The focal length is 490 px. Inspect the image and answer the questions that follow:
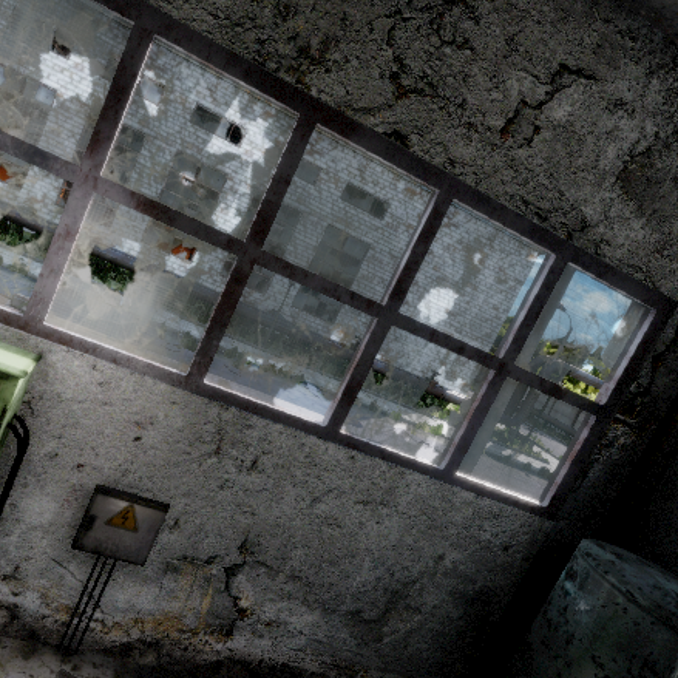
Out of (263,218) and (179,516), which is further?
(179,516)

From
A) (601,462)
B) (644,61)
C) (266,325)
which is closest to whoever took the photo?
(644,61)

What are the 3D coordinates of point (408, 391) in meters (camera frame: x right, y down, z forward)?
(3.88, 3.07, 29.85)

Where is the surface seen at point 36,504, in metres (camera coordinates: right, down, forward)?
(-2.47, 1.35, 3.76)

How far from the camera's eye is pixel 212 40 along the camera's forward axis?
3.41 metres

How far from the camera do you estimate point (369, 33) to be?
12.2ft

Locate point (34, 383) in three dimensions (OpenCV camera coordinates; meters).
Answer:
(-2.34, 0.35, 3.53)

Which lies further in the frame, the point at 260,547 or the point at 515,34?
the point at 260,547

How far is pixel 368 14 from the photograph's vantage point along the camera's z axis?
3674 millimetres

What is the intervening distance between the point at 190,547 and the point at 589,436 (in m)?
4.07

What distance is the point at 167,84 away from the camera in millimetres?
23625

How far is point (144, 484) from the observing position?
4.00 meters

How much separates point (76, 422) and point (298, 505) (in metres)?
2.07

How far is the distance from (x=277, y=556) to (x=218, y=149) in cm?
2448

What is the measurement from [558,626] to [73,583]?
4188mm

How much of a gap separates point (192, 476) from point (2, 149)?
2.88 meters

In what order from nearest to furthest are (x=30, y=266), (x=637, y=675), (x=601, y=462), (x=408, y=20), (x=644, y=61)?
(x=408, y=20)
(x=637, y=675)
(x=644, y=61)
(x=601, y=462)
(x=30, y=266)

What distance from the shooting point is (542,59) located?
13.8 feet

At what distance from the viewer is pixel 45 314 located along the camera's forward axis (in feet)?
11.4

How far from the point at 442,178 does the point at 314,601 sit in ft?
13.3

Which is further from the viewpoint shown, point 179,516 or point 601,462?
point 601,462

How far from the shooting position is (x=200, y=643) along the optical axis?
4542 millimetres

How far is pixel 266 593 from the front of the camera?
4631mm
